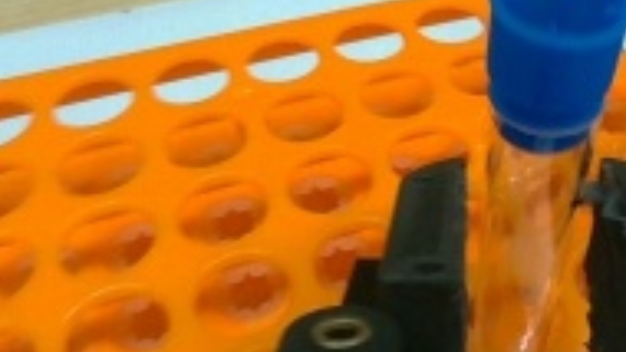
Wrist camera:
Question: Can you tell me whether the spot at pixel (x=212, y=97) or the spot at pixel (x=574, y=176) is closer to the camera?
A) the spot at pixel (x=574, y=176)
B) the spot at pixel (x=212, y=97)
Answer: A) the spot at pixel (x=574, y=176)

Question: Order the spot at pixel (x=255, y=258) and the spot at pixel (x=344, y=70) by distance to the camera: which is closest?
A) the spot at pixel (x=344, y=70)
B) the spot at pixel (x=255, y=258)
Answer: B) the spot at pixel (x=255, y=258)

Question: If I'm looking through this camera, how far away is the orange tube rack at (x=97, y=248)?
A) 0.611 m
B) 0.077 m
C) 0.153 m
D) 0.306 m
Answer: C) 0.153 m

Question: Could you tell me how far apart the spot at pixel (x=344, y=70) and the orange tube rack at (x=97, y=248) really are?
A) 0.103 m
B) 0.032 m
C) 0.047 m
D) 0.070 m
Answer: D) 0.070 m

